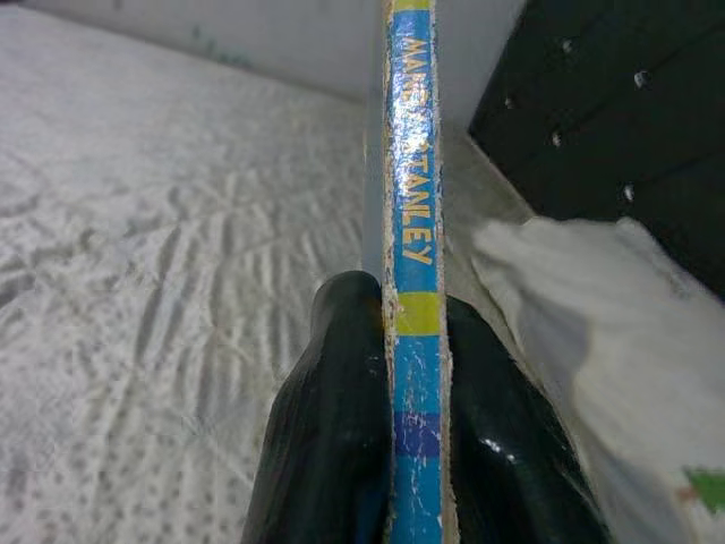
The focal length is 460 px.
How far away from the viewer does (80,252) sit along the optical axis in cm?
54.5

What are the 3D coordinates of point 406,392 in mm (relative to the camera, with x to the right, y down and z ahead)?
(6, 17, 65)

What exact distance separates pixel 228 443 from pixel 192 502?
5.8 cm

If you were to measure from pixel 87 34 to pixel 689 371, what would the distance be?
53.39 inches

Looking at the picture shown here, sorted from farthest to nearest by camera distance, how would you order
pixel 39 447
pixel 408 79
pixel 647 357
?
pixel 647 357 > pixel 39 447 > pixel 408 79

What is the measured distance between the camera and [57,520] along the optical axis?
1.090 ft

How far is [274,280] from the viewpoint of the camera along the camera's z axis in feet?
2.019

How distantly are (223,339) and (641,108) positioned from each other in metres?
0.863

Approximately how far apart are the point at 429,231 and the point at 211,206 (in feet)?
2.228

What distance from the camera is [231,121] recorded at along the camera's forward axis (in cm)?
96.4

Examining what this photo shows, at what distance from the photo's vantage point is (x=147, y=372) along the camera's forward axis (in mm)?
448

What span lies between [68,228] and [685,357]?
29.25 inches

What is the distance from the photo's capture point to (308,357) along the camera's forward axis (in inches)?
2.85

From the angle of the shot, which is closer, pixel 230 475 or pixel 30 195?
pixel 230 475

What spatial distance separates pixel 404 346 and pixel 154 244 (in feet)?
1.969

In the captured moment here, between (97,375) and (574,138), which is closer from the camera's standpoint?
(97,375)

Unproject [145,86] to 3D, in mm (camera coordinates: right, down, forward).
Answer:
(-467, -392, 969)

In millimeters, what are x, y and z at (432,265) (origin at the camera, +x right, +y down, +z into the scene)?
(10, -1, 72)

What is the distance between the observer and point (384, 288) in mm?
72

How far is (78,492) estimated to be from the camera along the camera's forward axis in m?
0.350

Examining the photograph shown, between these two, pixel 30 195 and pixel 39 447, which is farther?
pixel 30 195

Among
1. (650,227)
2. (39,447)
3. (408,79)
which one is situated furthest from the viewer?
(650,227)

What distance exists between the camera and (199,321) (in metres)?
0.519
